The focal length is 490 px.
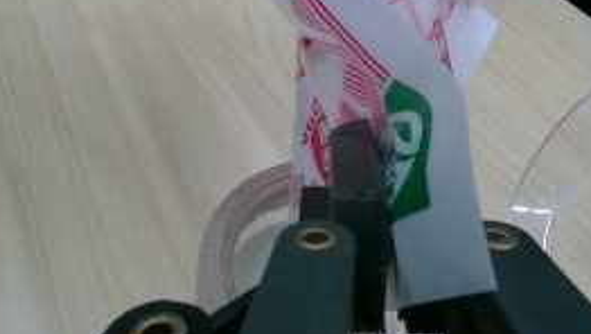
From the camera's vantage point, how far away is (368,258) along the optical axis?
0.08m

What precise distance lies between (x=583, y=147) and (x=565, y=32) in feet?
1.26

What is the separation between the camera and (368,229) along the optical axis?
0.259 feet

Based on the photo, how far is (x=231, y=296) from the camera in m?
0.14

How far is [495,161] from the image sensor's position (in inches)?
12.64

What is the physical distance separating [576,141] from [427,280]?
90mm

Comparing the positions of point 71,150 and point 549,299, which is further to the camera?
point 71,150

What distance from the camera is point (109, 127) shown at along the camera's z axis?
294 mm

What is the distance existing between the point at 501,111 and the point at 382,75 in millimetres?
306

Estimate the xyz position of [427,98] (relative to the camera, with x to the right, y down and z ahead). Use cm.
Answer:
(2.1, -1.1, 7.6)

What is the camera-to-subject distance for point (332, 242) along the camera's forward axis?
75 mm

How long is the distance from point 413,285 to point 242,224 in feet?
0.30

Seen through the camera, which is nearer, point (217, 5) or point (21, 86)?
point (21, 86)

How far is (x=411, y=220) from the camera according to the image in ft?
0.24

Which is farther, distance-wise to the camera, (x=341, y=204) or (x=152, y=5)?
(x=152, y=5)

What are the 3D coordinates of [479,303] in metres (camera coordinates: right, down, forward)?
(0.025, 0.018, 0.065)

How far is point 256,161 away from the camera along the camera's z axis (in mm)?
293
